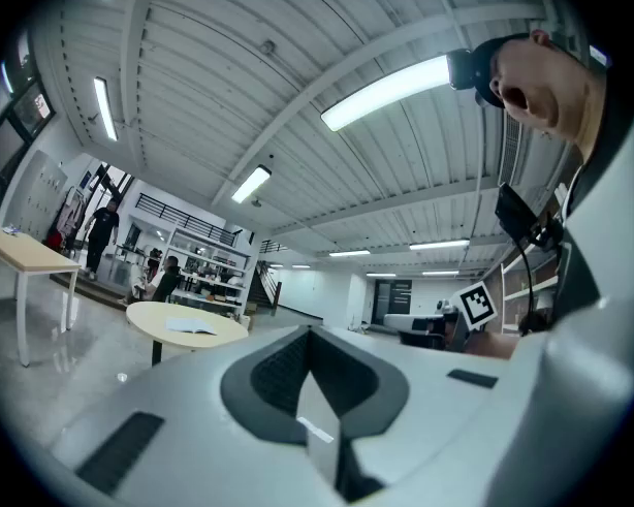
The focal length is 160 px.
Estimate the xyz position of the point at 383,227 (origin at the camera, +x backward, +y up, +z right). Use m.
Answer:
(-3.332, 0.577, 1.495)

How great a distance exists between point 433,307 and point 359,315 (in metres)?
2.930

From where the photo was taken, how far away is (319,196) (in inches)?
107.21

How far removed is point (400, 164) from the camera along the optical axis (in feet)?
5.634

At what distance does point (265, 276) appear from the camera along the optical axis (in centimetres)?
619.8

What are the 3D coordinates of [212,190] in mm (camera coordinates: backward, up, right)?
(-2925, 1407, -2324)

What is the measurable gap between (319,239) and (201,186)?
10.978 ft

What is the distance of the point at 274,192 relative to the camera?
2806 millimetres

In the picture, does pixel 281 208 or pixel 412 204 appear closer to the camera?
pixel 412 204

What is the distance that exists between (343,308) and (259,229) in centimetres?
385.9

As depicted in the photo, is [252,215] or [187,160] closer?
[187,160]

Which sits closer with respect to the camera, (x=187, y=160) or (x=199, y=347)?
(x=199, y=347)

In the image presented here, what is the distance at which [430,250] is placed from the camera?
3.880 m

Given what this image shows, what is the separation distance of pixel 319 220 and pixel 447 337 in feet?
10.762

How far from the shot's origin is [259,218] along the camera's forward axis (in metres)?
4.001

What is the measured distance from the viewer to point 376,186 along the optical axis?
2.199m

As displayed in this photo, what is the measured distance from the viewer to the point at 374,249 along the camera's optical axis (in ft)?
14.754

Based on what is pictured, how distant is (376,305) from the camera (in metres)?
6.118

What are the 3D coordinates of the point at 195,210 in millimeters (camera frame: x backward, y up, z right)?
(-6798, 2297, -6390)

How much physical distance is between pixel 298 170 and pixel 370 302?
221.51 inches

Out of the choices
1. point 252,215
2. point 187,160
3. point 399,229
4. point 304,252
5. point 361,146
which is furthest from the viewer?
point 304,252

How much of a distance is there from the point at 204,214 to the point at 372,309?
9504 mm

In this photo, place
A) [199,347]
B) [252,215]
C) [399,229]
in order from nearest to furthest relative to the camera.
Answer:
[199,347]
[399,229]
[252,215]
